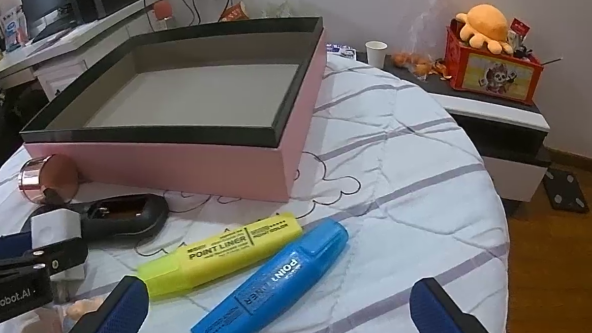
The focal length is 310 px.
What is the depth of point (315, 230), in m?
0.180
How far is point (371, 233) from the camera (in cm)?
18.5
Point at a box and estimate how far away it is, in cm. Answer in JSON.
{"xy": [501, 76], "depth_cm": 76.9}
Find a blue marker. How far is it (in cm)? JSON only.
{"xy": [301, 264], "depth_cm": 16.4}
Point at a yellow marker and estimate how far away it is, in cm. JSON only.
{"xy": [201, 262], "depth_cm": 17.2}
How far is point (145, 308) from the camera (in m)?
0.106
